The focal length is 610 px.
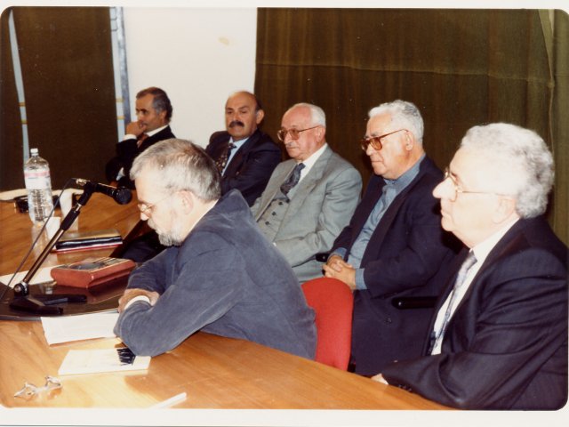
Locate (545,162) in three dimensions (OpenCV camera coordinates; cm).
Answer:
(68, -13, 160)

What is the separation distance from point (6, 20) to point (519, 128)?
4.67 m

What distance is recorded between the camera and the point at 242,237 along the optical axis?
5.91ft

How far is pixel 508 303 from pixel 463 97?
241cm

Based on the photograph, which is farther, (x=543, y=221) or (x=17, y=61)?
(x=17, y=61)

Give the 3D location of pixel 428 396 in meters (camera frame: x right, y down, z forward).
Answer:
(0.34, 0.43, 1.44)

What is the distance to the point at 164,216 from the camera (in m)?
1.92

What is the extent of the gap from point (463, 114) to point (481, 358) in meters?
2.49

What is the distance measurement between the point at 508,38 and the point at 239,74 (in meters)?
2.62

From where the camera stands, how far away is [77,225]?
10.7 feet

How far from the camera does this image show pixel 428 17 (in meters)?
3.75

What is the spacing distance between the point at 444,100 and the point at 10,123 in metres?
3.62

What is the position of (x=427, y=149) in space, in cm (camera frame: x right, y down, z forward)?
(91, -41, 390)

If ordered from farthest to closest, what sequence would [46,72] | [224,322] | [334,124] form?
[46,72], [334,124], [224,322]

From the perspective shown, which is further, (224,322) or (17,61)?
(17,61)

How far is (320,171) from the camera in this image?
11.2 ft

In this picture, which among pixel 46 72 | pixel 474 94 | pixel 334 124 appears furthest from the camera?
pixel 46 72

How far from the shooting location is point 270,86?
4.94 metres

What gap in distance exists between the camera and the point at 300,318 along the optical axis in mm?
1828

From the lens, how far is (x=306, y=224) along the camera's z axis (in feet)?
10.8

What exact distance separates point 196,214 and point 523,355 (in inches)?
40.7

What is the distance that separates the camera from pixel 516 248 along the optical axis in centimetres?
150
